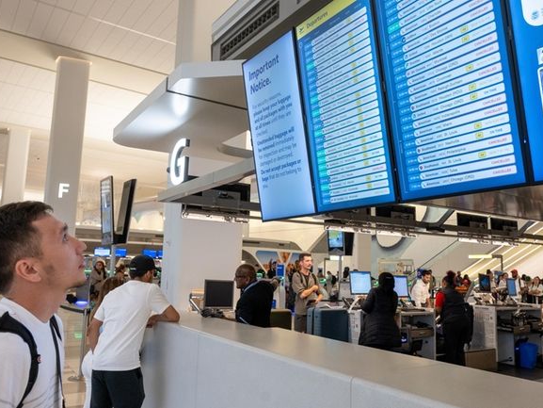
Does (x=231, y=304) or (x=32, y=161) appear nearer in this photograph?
(x=231, y=304)

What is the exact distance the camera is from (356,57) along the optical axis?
81.7 inches

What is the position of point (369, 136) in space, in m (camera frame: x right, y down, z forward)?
(0.43, -0.30, 2.05)

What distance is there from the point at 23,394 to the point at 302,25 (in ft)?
6.41

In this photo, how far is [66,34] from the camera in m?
9.27

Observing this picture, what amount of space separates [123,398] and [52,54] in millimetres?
8897

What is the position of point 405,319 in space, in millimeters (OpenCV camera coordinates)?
(2401, 2077, 8362)

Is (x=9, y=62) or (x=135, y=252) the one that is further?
(x=135, y=252)

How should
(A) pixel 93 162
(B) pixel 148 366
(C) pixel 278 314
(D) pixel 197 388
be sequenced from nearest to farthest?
(D) pixel 197 388
(B) pixel 148 366
(C) pixel 278 314
(A) pixel 93 162

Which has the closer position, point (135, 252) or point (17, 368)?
point (17, 368)

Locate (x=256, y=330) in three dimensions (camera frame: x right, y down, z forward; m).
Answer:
(-0.09, 0.75, 2.84)

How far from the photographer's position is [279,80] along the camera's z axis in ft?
8.31

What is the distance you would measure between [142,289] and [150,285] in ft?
0.26

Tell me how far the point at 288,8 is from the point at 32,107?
13.4 m

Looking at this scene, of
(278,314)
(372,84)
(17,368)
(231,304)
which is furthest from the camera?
(278,314)

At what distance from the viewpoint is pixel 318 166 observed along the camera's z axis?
92.1 inches

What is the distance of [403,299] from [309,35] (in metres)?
7.93

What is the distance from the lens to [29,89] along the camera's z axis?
12533 mm

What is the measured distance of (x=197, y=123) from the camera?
3673 mm

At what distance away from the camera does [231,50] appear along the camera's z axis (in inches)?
130

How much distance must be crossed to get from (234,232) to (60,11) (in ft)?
17.4

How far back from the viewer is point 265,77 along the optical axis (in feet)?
8.61

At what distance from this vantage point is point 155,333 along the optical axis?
11.9 ft
